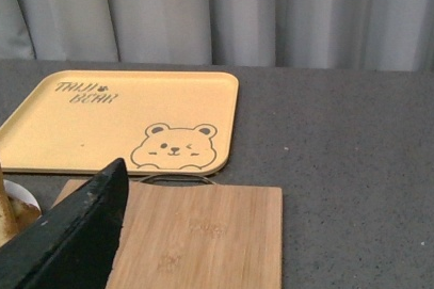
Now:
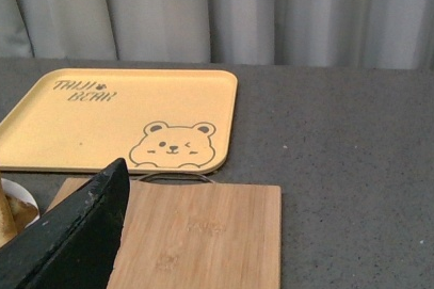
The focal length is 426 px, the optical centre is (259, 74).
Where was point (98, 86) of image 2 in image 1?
[100, 88]
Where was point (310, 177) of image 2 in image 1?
[311, 179]
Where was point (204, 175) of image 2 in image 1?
[205, 176]
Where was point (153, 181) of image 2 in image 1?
[154, 183]
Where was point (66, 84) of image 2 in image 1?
[68, 86]
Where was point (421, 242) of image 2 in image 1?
[422, 244]
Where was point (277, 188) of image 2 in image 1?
[278, 189]
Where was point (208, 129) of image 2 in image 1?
[209, 131]
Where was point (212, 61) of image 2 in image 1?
[214, 63]
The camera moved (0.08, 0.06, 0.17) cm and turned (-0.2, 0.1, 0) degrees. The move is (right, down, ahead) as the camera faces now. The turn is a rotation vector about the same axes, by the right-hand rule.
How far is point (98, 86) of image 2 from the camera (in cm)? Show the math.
Match in image 1: (100, 88)
Lens distortion: small
Without the rotation = (100, 88) rotated by (0.2, -0.1, 0) degrees = (99, 87)
Disparity in x = 99 - 98 = 1 px, too small to triangulate
Depth ≈ 66.2 cm
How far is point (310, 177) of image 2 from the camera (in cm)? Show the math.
Match in image 1: (311, 179)
Lens distortion: small
Without the rotation = (311, 179) rotated by (0.2, -0.1, 0) degrees = (310, 177)
Disparity in x = 310 - 310 = 0 px, too small to triangulate
Depth ≈ 49.4 cm
